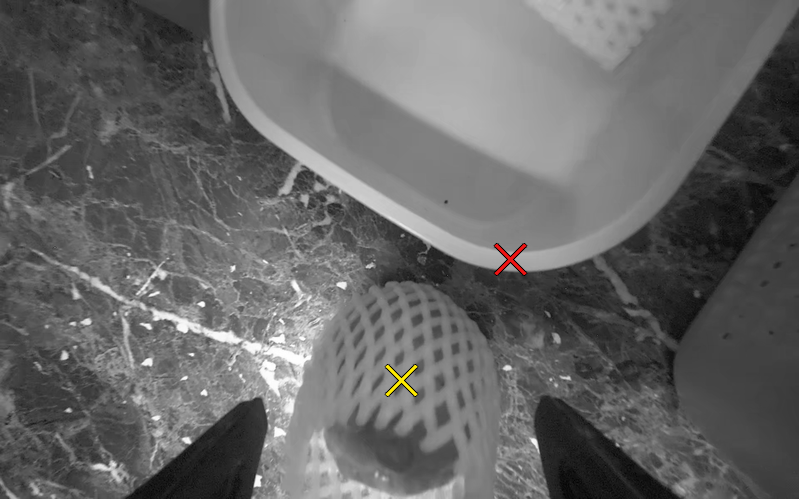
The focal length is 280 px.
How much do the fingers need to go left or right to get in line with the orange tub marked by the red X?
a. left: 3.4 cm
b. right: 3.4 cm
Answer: b.
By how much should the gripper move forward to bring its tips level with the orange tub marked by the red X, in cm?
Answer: 1.3 cm
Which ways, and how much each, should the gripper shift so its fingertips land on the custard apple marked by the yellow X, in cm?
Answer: right: 0.1 cm, up: 1.1 cm, forward: 0.5 cm
